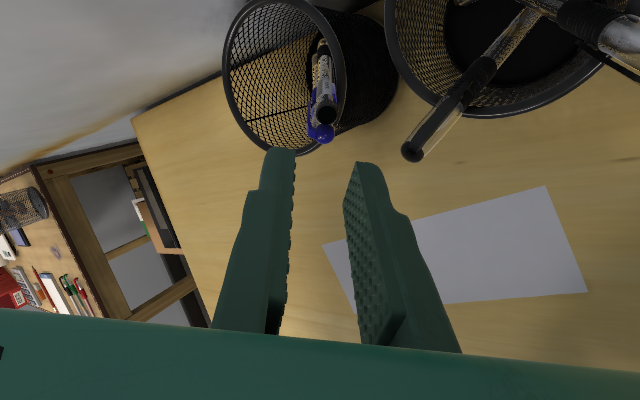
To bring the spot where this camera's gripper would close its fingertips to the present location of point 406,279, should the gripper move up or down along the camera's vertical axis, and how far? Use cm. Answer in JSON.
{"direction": "down", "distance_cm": 3.6}

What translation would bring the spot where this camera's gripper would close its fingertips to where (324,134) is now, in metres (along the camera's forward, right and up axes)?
(0.000, 0.002, 0.012)

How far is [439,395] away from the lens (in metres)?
0.045

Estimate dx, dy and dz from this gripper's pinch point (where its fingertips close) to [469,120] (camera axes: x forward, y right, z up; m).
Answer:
(0.086, 0.104, 0.038)

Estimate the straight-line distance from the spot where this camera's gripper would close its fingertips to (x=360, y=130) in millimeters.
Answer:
144

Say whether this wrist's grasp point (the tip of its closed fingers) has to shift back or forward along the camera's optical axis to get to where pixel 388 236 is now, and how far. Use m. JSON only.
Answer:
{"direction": "back", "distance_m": 0.053}

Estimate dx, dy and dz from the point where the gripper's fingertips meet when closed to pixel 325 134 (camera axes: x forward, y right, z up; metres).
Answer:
(0.000, 0.003, 0.012)

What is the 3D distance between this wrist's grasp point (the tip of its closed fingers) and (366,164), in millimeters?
26

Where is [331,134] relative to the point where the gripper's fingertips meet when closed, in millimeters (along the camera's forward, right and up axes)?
(1, 5, 12)

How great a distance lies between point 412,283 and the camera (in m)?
0.079

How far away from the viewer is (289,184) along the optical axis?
0.105 m

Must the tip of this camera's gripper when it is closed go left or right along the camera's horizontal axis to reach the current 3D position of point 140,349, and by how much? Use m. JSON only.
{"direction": "left", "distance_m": 0.022}

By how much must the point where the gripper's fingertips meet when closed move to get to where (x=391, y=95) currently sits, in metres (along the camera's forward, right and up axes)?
(0.101, 0.053, 0.061)

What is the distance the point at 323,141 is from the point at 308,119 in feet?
0.049

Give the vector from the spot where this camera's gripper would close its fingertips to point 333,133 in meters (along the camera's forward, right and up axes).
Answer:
(0.002, 0.006, 0.013)

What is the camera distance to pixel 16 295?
1273 mm

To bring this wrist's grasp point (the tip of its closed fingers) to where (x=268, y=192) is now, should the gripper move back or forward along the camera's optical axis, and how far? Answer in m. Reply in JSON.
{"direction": "back", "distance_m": 0.048}

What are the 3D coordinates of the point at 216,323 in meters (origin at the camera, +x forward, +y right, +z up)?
(0.061, -0.019, -0.023)
